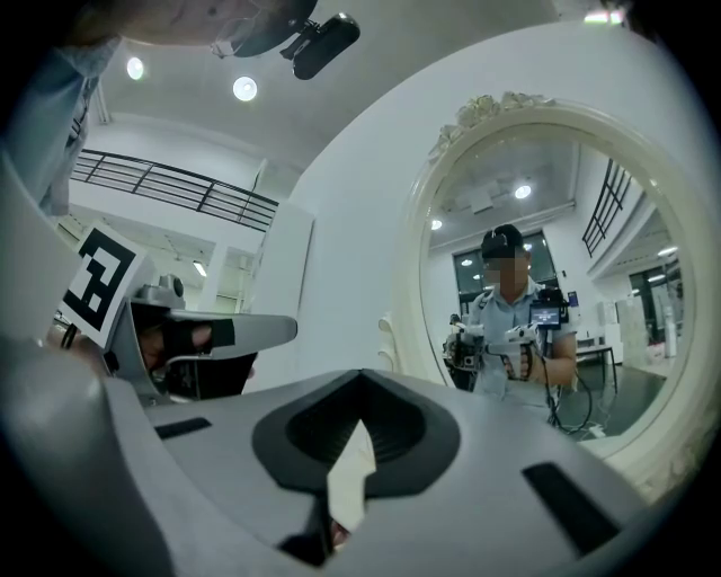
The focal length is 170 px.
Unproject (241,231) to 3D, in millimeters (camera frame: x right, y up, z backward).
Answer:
(-2215, 1002, -2713)

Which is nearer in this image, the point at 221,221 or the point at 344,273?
the point at 344,273

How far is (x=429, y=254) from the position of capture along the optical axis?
30.5 cm

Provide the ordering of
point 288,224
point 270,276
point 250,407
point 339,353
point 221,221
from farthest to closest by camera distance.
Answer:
point 221,221 → point 288,224 → point 270,276 → point 339,353 → point 250,407

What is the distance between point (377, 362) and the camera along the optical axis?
37.6cm

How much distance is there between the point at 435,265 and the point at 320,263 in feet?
2.049

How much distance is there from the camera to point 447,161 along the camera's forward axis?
277mm

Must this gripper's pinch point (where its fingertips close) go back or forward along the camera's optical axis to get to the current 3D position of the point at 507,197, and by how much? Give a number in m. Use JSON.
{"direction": "forward", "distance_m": 0.105}

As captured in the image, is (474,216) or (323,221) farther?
(323,221)

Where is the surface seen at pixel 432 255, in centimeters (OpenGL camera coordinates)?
(13.5, 5.7, -30.3)

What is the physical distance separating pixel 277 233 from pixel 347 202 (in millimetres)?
454

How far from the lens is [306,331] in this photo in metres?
0.752

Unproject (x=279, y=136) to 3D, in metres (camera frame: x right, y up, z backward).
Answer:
(-1.501, 2.771, -2.385)

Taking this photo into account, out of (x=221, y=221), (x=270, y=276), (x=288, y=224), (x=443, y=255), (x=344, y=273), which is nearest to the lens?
(x=443, y=255)

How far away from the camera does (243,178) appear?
2349 mm

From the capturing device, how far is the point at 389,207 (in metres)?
0.471

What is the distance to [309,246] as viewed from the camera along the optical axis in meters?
1.009

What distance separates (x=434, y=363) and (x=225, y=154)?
13.616 feet

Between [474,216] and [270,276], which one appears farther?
[270,276]

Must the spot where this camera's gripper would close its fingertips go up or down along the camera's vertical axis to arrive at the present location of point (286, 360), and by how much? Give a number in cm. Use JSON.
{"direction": "down", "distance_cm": 32.7}

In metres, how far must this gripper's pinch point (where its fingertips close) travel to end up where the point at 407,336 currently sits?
0.171

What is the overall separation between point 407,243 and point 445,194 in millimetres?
135

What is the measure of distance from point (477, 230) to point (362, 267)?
33.8cm

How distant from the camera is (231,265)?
273.2 cm

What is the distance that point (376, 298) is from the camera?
0.438 meters

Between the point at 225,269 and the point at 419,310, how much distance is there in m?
3.535

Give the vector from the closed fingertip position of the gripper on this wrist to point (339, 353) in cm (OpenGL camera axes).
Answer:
(-5.8, -16.1, -40.3)
